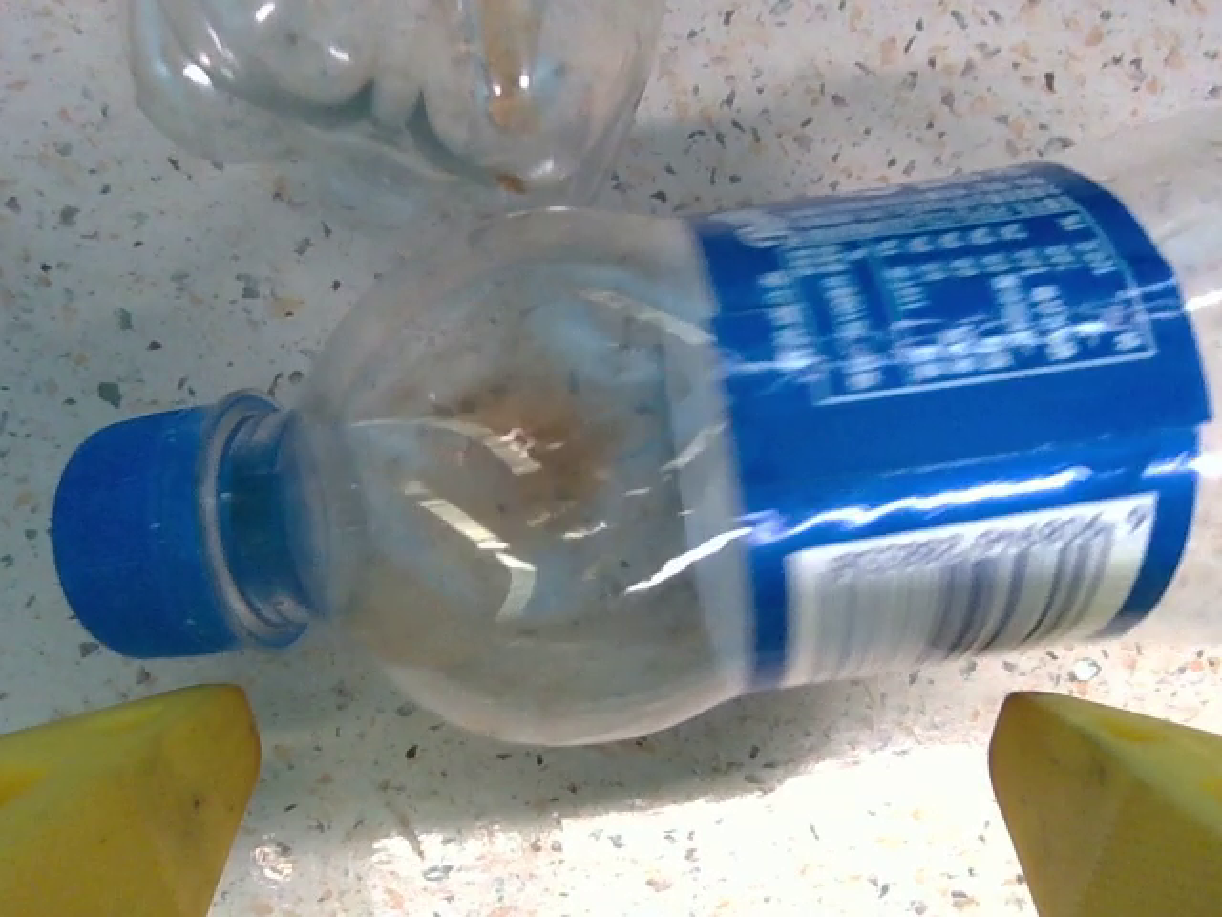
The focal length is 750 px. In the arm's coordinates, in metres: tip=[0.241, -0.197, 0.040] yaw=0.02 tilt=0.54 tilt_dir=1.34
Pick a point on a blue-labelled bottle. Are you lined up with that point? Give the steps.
Blue-labelled bottle: pixel (764, 461)
Going straight down, the gripper lands at: (596, 674)
Error right in the picture ≈ 0.008 m
Error up in the picture ≈ 0.033 m
Picture right, in the arm's axes = (cos(yaw), sin(yaw)) = (cos(0.02), sin(0.02)) = (1.000, 0.020)
Picture up, in the arm's axes = (-sin(yaw), cos(yaw)) = (-0.020, 1.000)
Move = error right * picture right + error up * picture up = 0.008 * (1.000, 0.020) + 0.033 * (-0.020, 1.000) = (0.007, 0.033) m
Goal = tip + move = (0.241, -0.197) + (0.007, 0.033) = (0.248, -0.164) m
Length of the move = sqrt(0.007^2 + 0.033^2) = 0.034 m
Lined up (within 0.02 m)? 0.034 >= 0.02, so no
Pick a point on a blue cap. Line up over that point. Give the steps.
Blue cap: pixel (134, 554)
Going straight down, the gripper lands at: (596, 674)
Error right in the picture ≈ -0.056 m
Error up in the picture ≈ 0.023 m
Picture right, in the arm's axes = (cos(yaw), sin(yaw)) = (cos(0.02), sin(0.02)) = (1.000, 0.020)
Picture up, in the arm's axes = (-sin(yaw), cos(yaw)) = (-0.020, 1.000)
Move = error right * picture right + error up * picture up = -0.056 * (1.000, 0.020) + 0.023 * (-0.020, 1.000) = (-0.056, 0.022) m
Goal = tip + move = (0.241, -0.197) + (-0.056, 0.022) = (0.185, -0.175) m
Length of the move = sqrt((-0.056)^2 + 0.022^2) = 0.060 m
Already lined up (within 0.02 m)? 0.060 >= 0.02, so no
